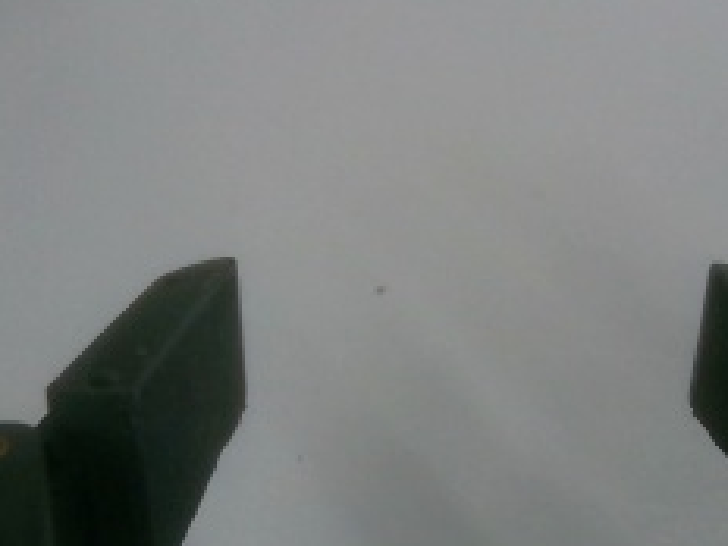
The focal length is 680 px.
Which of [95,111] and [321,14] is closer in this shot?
[95,111]

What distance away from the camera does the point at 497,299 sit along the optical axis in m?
0.197

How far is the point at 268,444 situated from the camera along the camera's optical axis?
177 mm

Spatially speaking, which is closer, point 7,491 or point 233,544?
point 7,491

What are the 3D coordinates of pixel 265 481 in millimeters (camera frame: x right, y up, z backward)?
(-24, -52, -172)

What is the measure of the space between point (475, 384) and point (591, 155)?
3.67 inches

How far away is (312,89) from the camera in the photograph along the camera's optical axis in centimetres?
24.5

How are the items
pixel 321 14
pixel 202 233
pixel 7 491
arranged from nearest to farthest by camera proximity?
1. pixel 7 491
2. pixel 202 233
3. pixel 321 14

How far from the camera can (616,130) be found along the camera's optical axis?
0.753 ft

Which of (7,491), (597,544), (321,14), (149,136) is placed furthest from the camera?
(321,14)

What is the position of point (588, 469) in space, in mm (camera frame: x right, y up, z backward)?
(57, -49, -170)

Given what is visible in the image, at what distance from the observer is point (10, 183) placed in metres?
0.227

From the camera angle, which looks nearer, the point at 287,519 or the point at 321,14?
the point at 287,519

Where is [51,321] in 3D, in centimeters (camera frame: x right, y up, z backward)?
(-8.8, -1.4, -19.9)

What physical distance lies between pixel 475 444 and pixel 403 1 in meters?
0.181

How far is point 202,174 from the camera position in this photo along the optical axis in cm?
22.6

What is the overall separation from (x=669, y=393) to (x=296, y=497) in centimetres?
10.2

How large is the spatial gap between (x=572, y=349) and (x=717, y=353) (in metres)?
0.099

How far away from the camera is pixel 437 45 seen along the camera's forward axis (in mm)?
256

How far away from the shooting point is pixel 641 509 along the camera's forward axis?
0.538 feet

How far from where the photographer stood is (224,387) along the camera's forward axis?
0.096 m

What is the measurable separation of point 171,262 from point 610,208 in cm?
13.7

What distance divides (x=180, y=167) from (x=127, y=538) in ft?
0.561
